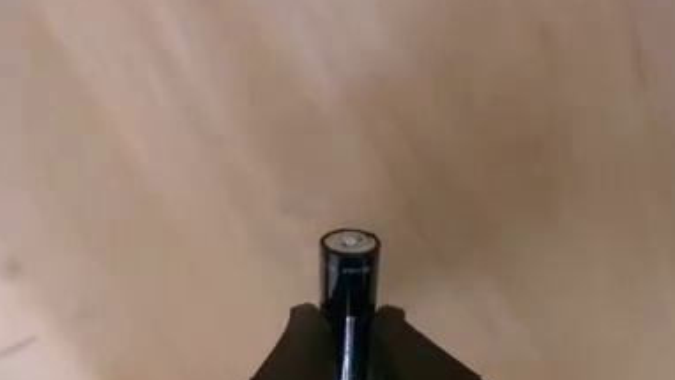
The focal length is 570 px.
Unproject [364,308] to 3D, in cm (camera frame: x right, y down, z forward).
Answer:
(0.5, 2.0, 9.6)

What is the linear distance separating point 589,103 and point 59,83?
9.8 centimetres

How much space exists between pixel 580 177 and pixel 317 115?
0.154 feet

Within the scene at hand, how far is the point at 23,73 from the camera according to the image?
113 mm

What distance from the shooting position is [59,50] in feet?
0.36

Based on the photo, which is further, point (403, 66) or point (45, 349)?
point (45, 349)

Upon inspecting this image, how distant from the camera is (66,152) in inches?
4.61

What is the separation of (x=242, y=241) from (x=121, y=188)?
2.8 cm

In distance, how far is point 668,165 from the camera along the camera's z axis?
0.319ft

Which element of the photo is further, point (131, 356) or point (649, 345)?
point (131, 356)

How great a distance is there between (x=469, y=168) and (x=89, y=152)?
76 millimetres

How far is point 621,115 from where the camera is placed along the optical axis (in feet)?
0.32

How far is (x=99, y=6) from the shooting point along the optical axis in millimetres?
106

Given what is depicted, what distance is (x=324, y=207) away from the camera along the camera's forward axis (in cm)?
11.0

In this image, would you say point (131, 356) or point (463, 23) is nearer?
point (463, 23)

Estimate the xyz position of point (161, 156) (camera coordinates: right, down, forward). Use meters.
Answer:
(-0.035, -0.007, 0.113)

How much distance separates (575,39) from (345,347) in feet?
0.20

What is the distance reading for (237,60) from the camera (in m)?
0.10

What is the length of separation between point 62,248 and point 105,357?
0.095ft

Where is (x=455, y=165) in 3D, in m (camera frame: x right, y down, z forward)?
(0.021, -0.004, 0.104)

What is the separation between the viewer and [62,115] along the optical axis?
115 millimetres
